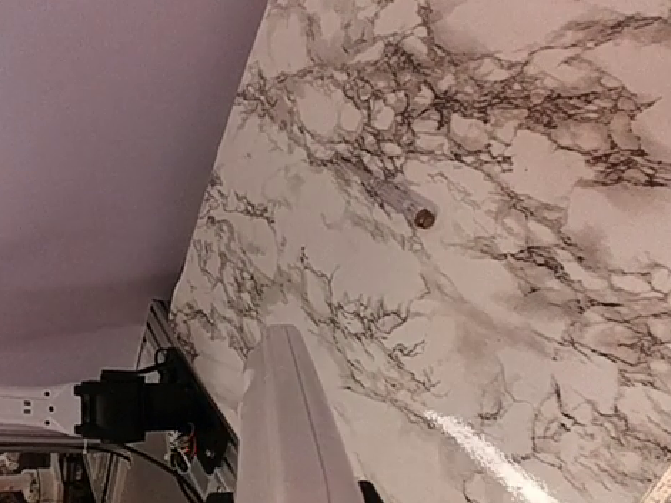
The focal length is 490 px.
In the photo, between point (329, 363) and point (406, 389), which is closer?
point (406, 389)

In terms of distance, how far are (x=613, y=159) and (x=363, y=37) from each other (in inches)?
10.73

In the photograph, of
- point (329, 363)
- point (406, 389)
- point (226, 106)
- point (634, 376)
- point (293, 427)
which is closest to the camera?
point (293, 427)

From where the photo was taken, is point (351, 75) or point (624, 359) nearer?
point (624, 359)

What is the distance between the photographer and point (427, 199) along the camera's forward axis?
36.3cm

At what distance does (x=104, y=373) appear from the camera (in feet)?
1.712

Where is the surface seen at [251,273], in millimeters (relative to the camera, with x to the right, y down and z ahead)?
(-92, 24, 537)

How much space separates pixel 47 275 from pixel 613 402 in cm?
69.9

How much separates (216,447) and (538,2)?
55.0cm

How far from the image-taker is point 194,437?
1.881 feet

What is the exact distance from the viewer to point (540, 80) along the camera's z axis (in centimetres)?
29.7

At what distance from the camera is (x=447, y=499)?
30.7 centimetres

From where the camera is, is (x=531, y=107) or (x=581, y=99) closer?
(x=581, y=99)

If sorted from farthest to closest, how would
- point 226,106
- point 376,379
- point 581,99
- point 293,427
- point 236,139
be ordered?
point 226,106, point 236,139, point 376,379, point 581,99, point 293,427

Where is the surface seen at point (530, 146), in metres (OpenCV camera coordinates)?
(0.128, -0.068, 0.301)

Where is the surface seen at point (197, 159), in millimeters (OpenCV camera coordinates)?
(-198, -135, 687)

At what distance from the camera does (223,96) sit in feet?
2.179

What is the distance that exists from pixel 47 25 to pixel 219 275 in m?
0.396

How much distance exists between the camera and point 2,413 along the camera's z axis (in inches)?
17.32

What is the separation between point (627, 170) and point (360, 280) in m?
0.227

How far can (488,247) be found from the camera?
318 mm

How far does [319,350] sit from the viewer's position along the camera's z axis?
1.416ft

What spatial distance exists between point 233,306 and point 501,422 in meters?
0.351
